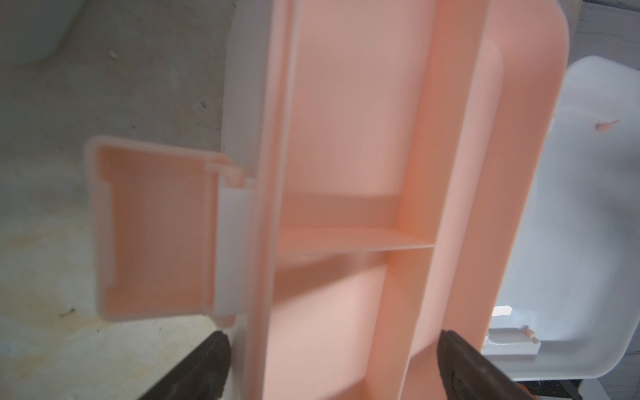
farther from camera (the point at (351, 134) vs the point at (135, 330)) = The point at (135, 330).
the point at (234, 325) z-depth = 8.1 centimetres.
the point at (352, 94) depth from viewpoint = 8.8 centimetres.
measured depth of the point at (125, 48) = 12.4 centimetres.
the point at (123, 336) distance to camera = 15.3 centimetres.
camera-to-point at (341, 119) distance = 8.9 centimetres.
